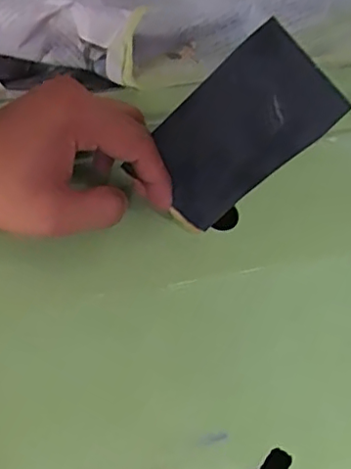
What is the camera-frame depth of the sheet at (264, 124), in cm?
35.3
